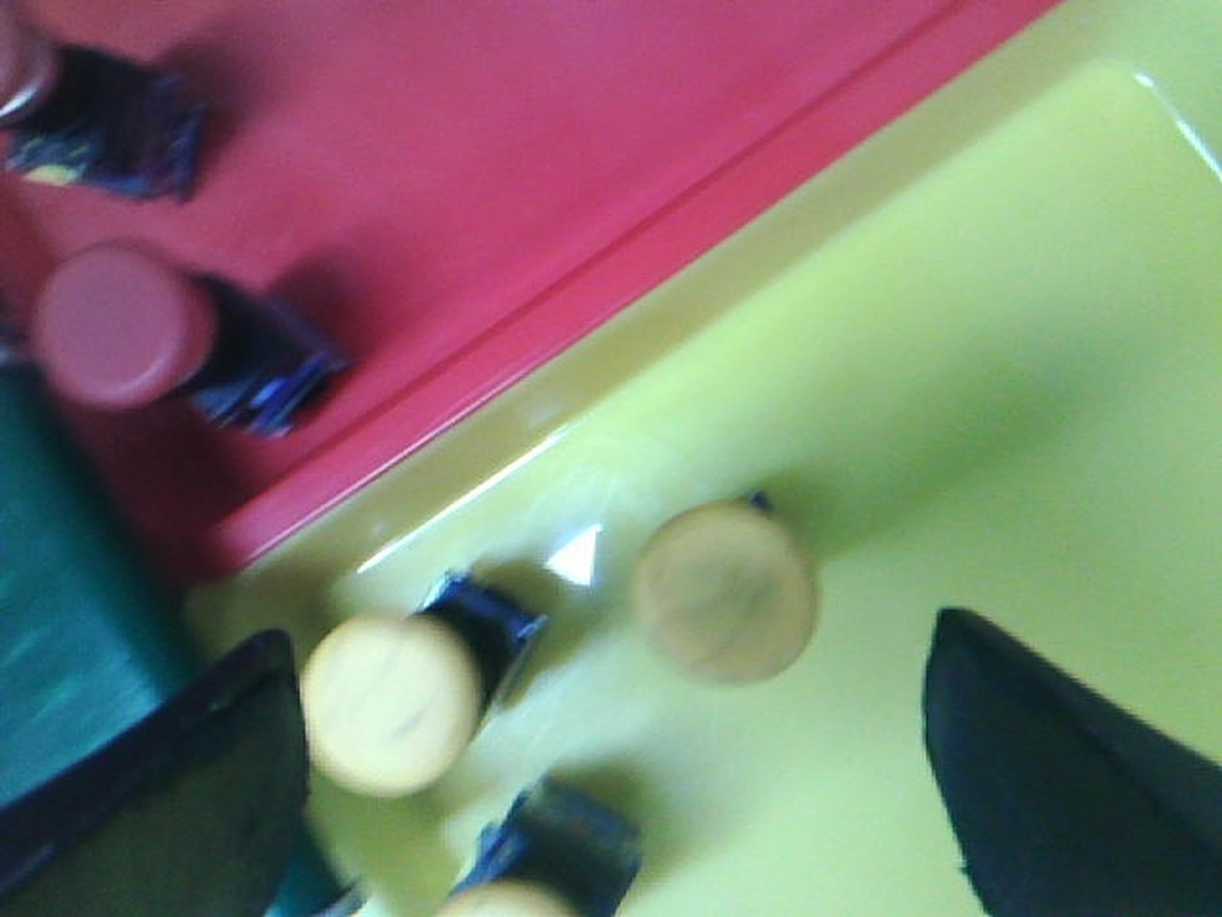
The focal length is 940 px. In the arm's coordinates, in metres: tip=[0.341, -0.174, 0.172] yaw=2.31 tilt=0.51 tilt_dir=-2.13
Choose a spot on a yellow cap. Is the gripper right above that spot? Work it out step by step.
Yellow cap: pixel (392, 692)
Spot straight below the gripper: (683, 640)
Gap right in the image ~ -0.062 m
Gap up in the image ~ -0.010 m
Image right, in the arm's axes = (cos(yaw), sin(yaw)) = (cos(2.31), sin(2.31)) = (-0.674, 0.739)
Image up, in the arm's axes = (-sin(yaw), cos(yaw)) = (-0.739, -0.674)
Move = gap right * image right + gap up * image up = -0.062 * (-0.674, 0.739) + (-0.010) * (-0.739, -0.674) = (0.049, -0.039) m
Goal = tip + move = (0.341, -0.174) + (0.049, -0.039) = (0.390, -0.213) m
Length of the move = sqrt(0.049**2 + (-0.039)**2) = 0.063 m
Lined up (within 0.02 m)? 0.063 >= 0.02, so no
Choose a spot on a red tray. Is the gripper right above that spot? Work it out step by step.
Red tray: pixel (464, 180)
Spot straight below the gripper: (683, 640)
Gap right in the image ~ -0.067 m
Gap up in the image ~ 0.130 m
Image right, in the arm's axes = (cos(yaw), sin(yaw)) = (cos(2.31), sin(2.31)) = (-0.674, 0.739)
Image up, in the arm's axes = (-sin(yaw), cos(yaw)) = (-0.739, -0.674)
Move = gap right * image right + gap up * image up = -0.067 * (-0.674, 0.739) + 0.130 * (-0.739, -0.674) = (-0.051, -0.137) m
Goal = tip + move = (0.341, -0.174) + (-0.051, -0.137) = (0.290, -0.311) m
Length of the move = sqrt((-0.051)**2 + (-0.137)**2) = 0.146 m
Lined up (within 0.02 m)? 0.146 >= 0.02, so no
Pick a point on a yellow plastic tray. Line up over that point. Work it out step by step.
Yellow plastic tray: pixel (957, 352)
Spot straight below the gripper: (683, 640)
Gap right in the image ~ 0.072 m
Gap up in the image ~ 0.071 m
Image right, in the arm's axes = (cos(yaw), sin(yaw)) = (cos(2.31), sin(2.31)) = (-0.674, 0.739)
Image up, in the arm's axes = (-sin(yaw), cos(yaw)) = (-0.739, -0.674)
Move = gap right * image right + gap up * image up = 0.072 * (-0.674, 0.739) + 0.071 * (-0.739, -0.674) = (-0.101, 0.005) m
Goal = tip + move = (0.341, -0.174) + (-0.101, 0.005) = (0.240, -0.169) m
Length of the move = sqrt((-0.101)**2 + 0.005**2) = 0.101 m
Already lined up (within 0.02 m)? 0.101 >= 0.02, so no
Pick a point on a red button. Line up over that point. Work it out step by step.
Red button: pixel (125, 325)
Spot straight below the gripper: (683, 640)
Gap right in the image ~ -0.121 m
Gap up in the image ~ 0.071 m
Image right, in the arm's axes = (cos(yaw), sin(yaw)) = (cos(2.31), sin(2.31)) = (-0.674, 0.739)
Image up, in the arm's axes = (-sin(yaw), cos(yaw)) = (-0.739, -0.674)
Move = gap right * image right + gap up * image up = -0.121 * (-0.674, 0.739) + 0.071 * (-0.739, -0.674) = (0.029, -0.137) m
Goal = tip + move = (0.341, -0.174) + (0.029, -0.137) = (0.370, -0.311) m
Length of the move = sqrt(0.029**2 + (-0.137)**2) = 0.140 m
Already lined up (within 0.02 m)? 0.140 >= 0.02, so no
